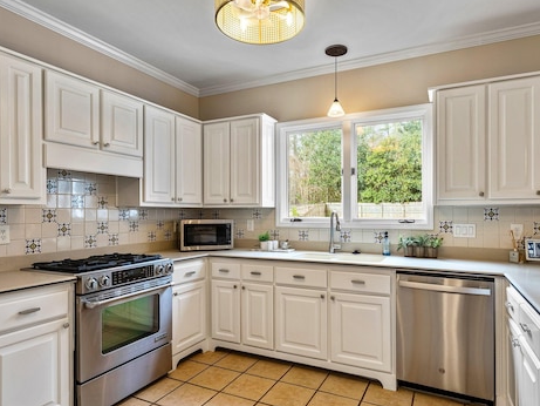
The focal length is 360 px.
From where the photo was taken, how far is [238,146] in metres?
3.55

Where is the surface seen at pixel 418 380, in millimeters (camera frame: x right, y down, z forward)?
(1047, 1246, 2454)

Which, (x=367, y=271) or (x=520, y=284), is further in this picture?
(x=367, y=271)

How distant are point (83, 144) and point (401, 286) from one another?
97.1 inches

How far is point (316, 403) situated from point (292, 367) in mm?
543

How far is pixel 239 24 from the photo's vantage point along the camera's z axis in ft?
6.46

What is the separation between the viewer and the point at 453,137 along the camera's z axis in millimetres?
2630

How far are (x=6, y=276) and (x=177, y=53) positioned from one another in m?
2.19

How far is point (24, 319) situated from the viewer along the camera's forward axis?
192cm

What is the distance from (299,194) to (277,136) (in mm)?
639

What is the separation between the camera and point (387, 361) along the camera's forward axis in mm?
2555

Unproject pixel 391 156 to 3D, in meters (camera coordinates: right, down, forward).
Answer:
(1.12, -0.42, 3.24)

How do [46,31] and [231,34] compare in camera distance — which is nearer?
[231,34]

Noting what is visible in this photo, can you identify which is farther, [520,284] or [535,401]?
[520,284]

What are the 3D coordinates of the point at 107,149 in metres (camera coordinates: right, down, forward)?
(-1.23, -0.40, 2.73)

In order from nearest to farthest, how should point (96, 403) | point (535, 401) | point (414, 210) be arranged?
1. point (535, 401)
2. point (96, 403)
3. point (414, 210)

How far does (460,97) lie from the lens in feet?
8.55

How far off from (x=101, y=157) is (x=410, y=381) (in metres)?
2.78

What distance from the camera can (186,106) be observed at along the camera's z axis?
4.04 meters

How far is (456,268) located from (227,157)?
2.27m

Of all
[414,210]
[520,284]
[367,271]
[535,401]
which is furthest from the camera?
[414,210]

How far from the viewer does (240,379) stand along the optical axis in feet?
8.96

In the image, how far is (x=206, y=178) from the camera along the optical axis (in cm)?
370
